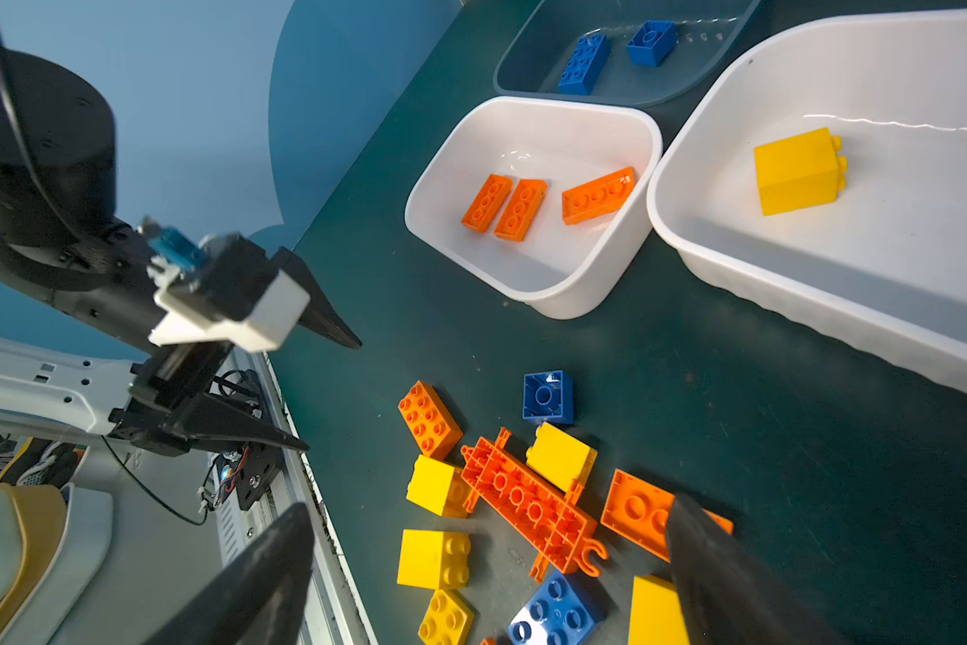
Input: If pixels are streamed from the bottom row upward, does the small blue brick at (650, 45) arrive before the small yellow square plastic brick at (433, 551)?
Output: no
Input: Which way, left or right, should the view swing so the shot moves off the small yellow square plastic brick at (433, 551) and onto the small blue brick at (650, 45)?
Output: right
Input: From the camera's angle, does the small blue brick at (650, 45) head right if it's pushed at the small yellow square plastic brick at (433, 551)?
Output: no
